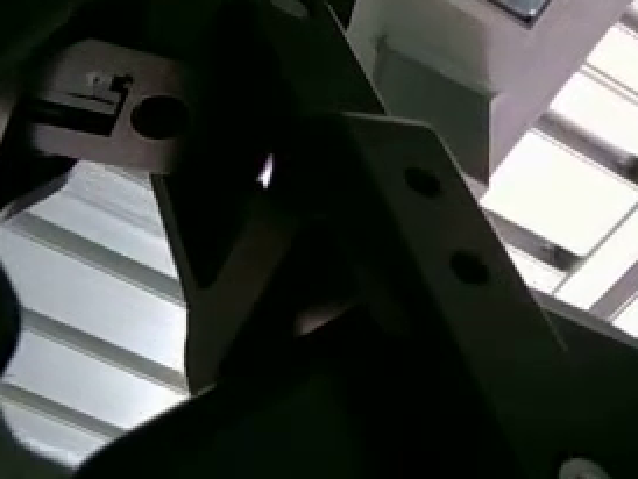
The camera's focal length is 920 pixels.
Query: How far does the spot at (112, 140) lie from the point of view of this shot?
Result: About 0.110 metres from the camera.
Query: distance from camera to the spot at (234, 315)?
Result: About 0.108 metres from the camera.
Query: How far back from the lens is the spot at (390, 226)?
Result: I'd estimate 0.084 metres.
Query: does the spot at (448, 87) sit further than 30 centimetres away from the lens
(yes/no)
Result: No
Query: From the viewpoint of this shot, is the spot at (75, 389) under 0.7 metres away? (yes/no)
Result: Yes
